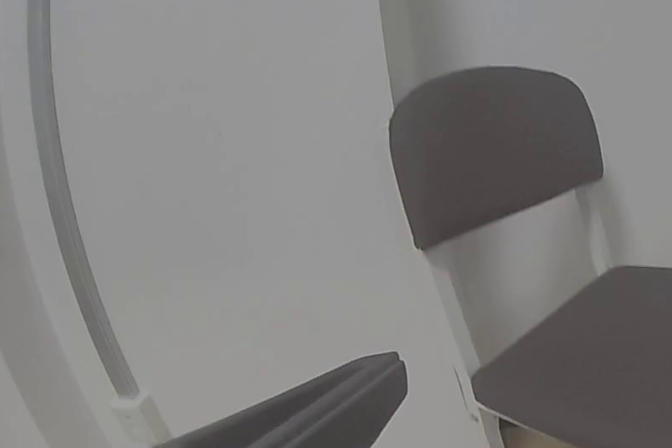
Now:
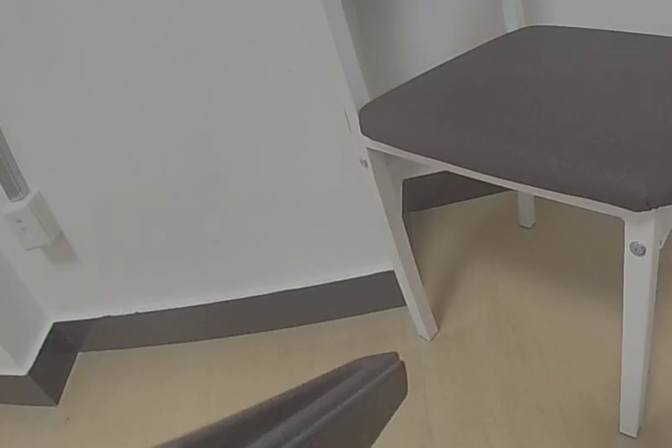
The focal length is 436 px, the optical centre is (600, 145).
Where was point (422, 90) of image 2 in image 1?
[528, 356]
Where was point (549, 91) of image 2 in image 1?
[646, 359]
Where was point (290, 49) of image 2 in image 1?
[402, 307]
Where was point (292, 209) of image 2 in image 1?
[398, 440]
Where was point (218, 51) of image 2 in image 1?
[335, 306]
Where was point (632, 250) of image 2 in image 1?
out of view
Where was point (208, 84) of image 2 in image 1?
[325, 332]
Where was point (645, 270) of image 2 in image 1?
out of view
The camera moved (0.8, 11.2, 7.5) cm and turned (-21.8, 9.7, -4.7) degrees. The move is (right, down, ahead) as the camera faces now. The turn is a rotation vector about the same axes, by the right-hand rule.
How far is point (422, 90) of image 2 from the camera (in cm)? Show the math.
Match in image 1: (528, 356)
Lens distortion: too large to triangulate
Estimated depth ≈ 47.6 cm
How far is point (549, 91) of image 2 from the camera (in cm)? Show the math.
Match in image 1: (646, 359)
Lens distortion: too large to triangulate
Estimated depth ≈ 46.2 cm
